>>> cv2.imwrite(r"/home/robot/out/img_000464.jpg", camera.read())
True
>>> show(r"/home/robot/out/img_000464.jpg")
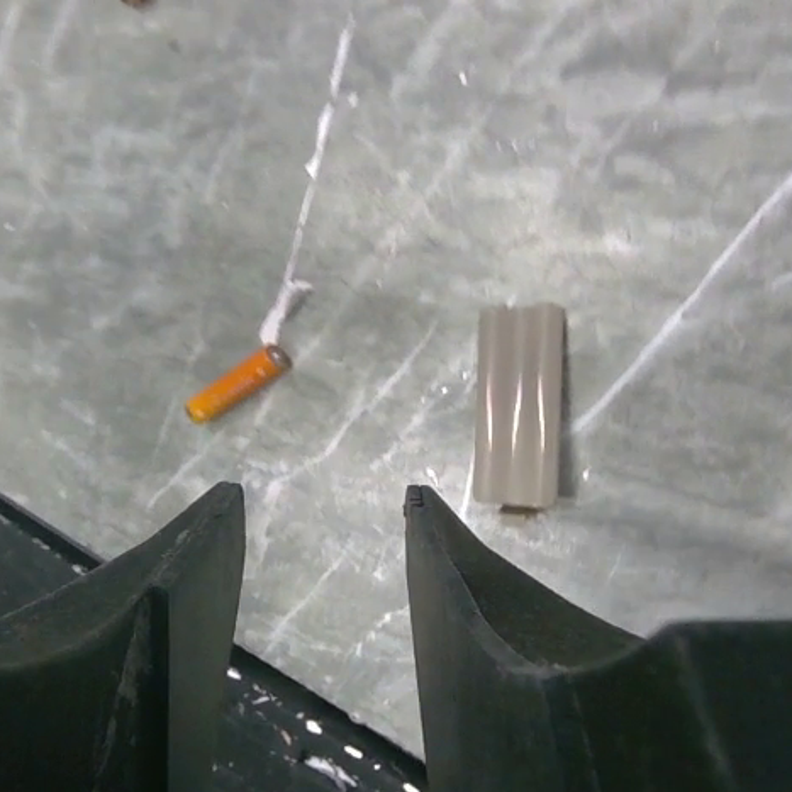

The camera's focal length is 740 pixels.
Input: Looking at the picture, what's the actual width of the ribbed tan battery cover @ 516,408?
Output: Best guess: 0.9 inches.
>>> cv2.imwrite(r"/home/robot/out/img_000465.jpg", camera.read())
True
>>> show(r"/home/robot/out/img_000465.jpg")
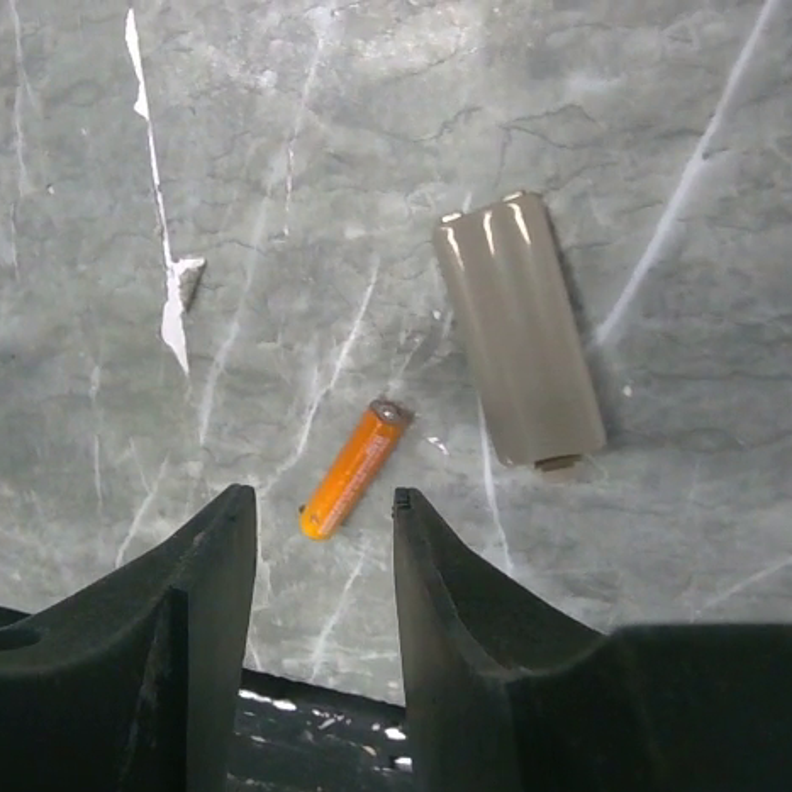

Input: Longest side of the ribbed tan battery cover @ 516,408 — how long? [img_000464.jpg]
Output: I'd guess 2.2 inches.
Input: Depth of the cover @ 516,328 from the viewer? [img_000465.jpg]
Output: It's about 6.1 inches away.
